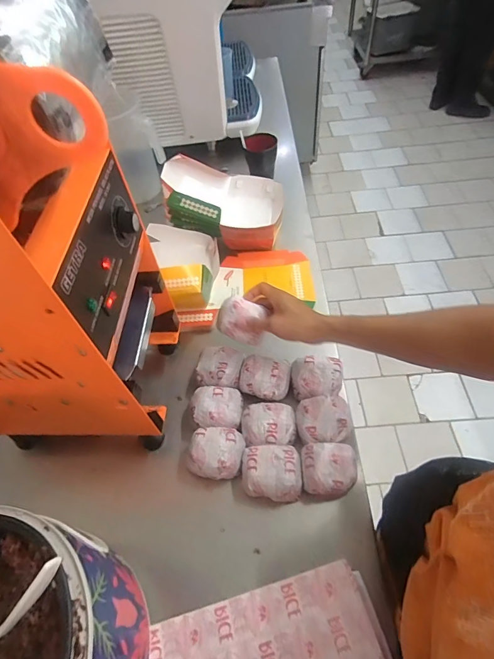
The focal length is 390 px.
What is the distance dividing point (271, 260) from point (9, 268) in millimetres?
561

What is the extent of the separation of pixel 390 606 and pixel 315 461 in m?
0.19

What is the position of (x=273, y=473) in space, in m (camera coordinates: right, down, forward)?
(0.035, 0.190, 0.515)

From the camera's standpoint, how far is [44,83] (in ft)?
0.72

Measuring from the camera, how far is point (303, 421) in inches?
22.08

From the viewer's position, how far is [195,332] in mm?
727

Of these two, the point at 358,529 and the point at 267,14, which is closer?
the point at 358,529

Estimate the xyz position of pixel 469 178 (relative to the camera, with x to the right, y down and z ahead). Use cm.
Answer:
(133.8, -90.8, 233.7)

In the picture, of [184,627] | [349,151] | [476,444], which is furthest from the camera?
[349,151]

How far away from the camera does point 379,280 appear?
1.92 meters

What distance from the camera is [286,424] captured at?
56.0 cm

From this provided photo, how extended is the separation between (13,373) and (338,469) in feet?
1.35

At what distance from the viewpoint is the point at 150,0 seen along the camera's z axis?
80.0 centimetres

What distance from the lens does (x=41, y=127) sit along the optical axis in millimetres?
245

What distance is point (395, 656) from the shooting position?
436mm

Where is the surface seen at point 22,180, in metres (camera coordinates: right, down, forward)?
(-0.158, -0.105, 0.274)

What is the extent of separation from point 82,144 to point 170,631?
527 millimetres

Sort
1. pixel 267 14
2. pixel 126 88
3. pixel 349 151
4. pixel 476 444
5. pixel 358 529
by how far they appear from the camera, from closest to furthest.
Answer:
pixel 358 529, pixel 126 88, pixel 476 444, pixel 267 14, pixel 349 151

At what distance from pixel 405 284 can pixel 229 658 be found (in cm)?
175.8

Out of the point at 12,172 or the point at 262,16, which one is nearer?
the point at 12,172

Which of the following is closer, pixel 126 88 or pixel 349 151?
pixel 126 88

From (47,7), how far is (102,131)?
0.09 meters

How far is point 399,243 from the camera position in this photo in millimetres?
2050
